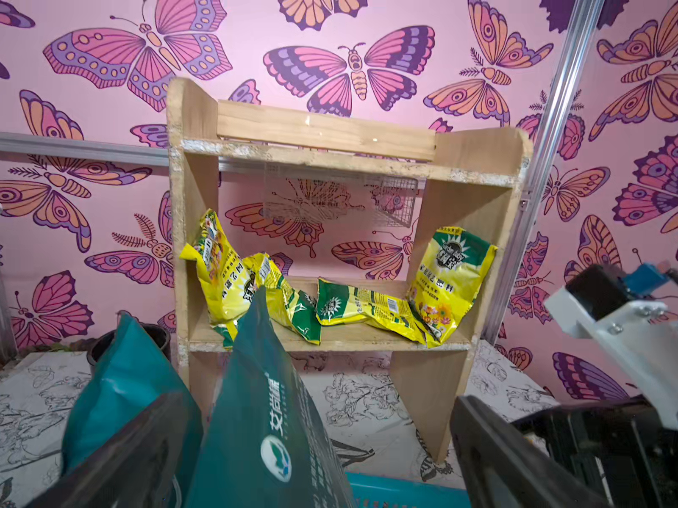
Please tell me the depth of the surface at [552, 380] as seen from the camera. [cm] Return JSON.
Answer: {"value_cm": 72.1}
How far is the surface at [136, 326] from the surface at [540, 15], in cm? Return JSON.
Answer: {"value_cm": 93.2}
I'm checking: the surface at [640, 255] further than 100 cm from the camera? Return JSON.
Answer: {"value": false}
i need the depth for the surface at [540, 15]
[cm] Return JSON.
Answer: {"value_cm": 66.1}
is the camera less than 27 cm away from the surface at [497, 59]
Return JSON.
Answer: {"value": false}
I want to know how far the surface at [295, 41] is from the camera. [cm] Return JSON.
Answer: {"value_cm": 54.5}
